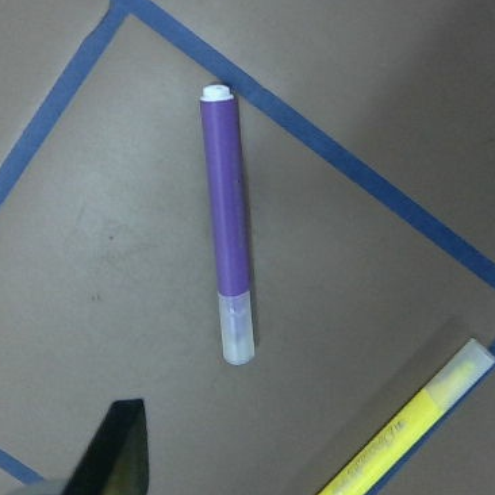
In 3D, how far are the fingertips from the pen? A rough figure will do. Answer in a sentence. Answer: The gap from the gripper tips to the pen is around 14 centimeters.
